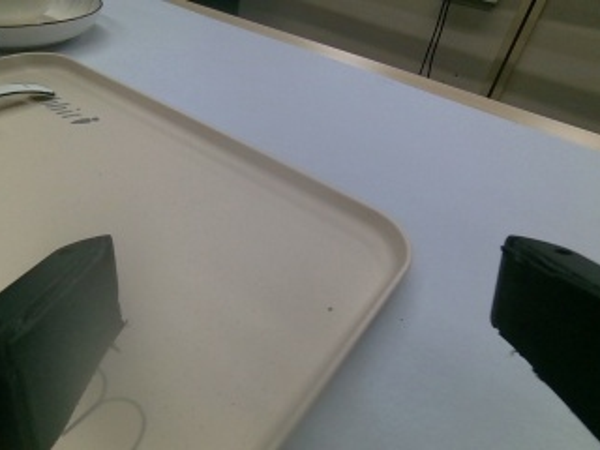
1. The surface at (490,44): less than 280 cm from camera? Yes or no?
yes
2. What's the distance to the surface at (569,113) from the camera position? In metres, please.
1.258 m
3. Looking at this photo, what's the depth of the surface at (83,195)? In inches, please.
9.0 in
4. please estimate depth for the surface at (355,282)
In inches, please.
8.3 in
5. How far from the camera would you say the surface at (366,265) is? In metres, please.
0.220 m
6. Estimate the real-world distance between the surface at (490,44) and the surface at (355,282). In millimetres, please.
1310 mm
